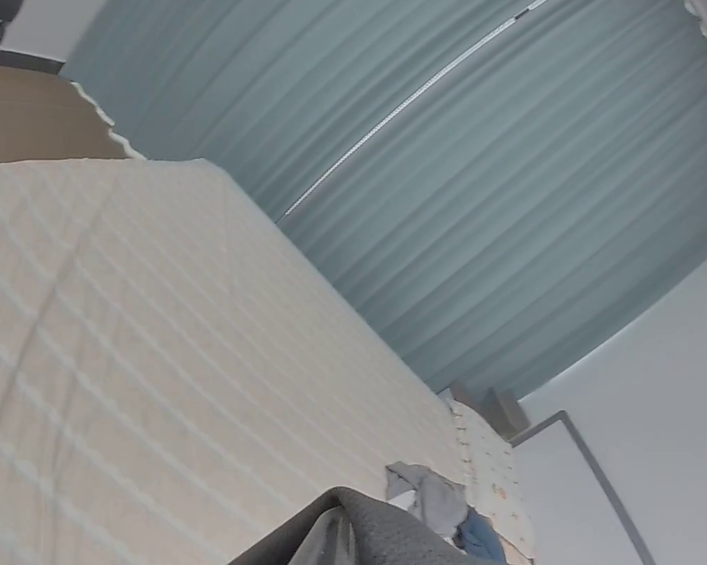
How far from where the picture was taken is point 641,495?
1007 mm

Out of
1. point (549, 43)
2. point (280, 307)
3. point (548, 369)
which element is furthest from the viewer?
point (548, 369)

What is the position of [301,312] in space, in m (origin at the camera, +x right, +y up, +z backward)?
(-0.164, -0.091, -1.130)

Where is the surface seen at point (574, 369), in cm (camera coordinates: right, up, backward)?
(127.3, -47.7, -184.9)

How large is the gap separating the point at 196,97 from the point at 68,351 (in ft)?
5.331

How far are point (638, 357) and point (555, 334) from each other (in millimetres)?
470

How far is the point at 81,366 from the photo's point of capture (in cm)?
43.4

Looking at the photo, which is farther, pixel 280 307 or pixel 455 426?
pixel 455 426

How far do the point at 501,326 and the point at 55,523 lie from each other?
194.1 centimetres

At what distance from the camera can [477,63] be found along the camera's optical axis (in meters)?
1.496

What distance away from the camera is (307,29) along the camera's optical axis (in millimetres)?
1519

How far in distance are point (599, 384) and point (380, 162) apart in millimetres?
1584

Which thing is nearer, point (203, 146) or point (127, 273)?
point (127, 273)

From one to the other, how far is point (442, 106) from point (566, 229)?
2.791 feet

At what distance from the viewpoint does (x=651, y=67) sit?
1.385m

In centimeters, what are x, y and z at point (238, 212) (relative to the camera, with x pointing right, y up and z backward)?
(-41.2, 26.0, -128.6)

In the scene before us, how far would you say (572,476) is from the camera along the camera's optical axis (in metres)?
1.299

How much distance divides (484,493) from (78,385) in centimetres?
126.4

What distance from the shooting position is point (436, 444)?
125.2cm

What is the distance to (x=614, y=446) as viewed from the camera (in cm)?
127.9

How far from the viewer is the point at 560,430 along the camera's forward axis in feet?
5.101

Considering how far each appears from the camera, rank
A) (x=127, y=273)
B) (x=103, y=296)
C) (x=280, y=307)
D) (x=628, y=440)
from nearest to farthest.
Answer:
(x=103, y=296) < (x=127, y=273) < (x=280, y=307) < (x=628, y=440)

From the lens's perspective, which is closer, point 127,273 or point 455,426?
point 127,273
